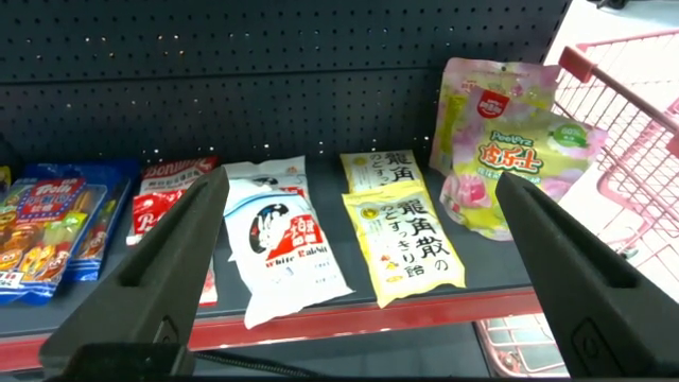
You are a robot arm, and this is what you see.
1. What's the distance to pixel (64, 301) from the camera position?
382 mm.
2. Give a pixel on any snack bags, and its distance along the optical axis in millimetres.
(403, 229), 429 mm
